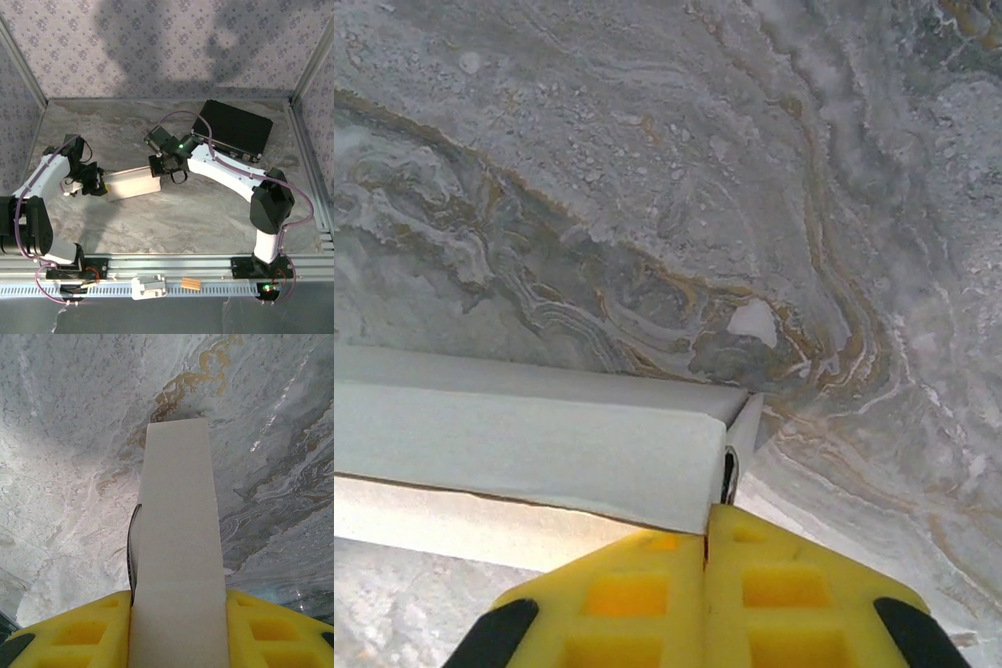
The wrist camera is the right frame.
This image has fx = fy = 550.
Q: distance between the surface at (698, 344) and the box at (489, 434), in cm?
About 14.4 cm apart.
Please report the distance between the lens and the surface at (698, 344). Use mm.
I'd say 233 mm.
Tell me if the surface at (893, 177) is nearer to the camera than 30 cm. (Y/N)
Y.
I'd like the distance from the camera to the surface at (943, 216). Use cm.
About 21.0 cm from the camera.
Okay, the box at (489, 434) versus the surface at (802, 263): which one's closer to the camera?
The box at (489, 434) is closer to the camera.
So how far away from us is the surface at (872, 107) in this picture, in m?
Maybe 0.215 m.
